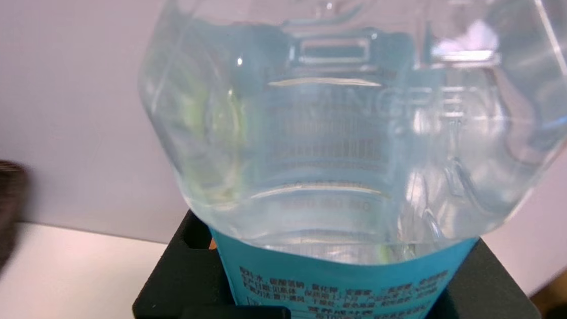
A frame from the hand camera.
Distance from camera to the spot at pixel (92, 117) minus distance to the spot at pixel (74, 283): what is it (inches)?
-2.2

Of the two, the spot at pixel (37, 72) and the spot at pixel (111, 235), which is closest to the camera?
spot at pixel (37, 72)

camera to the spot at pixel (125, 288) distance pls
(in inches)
15.6

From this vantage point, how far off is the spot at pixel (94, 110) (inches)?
12.9

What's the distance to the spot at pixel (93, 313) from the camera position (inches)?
14.4

